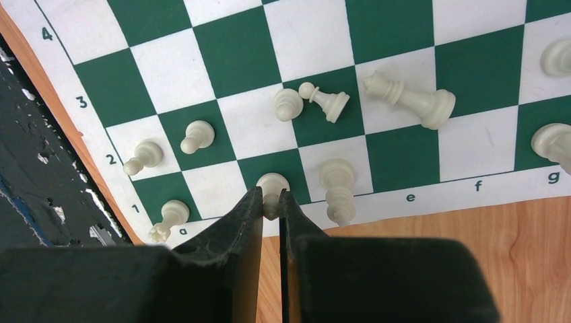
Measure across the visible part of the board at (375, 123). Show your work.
Actual size ~ 25.9 cm
Endpoints: (74, 123), (547, 123)
Apparent size = 547 - 74 = 473 px
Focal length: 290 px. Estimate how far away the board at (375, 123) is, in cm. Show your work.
Depth = focal length * actual size / apparent size = 290 * 25.9 / 473 = 15.9 cm
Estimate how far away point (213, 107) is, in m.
0.159
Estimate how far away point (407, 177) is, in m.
0.163
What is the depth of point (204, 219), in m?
0.192
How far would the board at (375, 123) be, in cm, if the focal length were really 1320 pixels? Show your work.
Depth = focal length * actual size / apparent size = 1320 * 25.9 / 473 = 72.3 cm
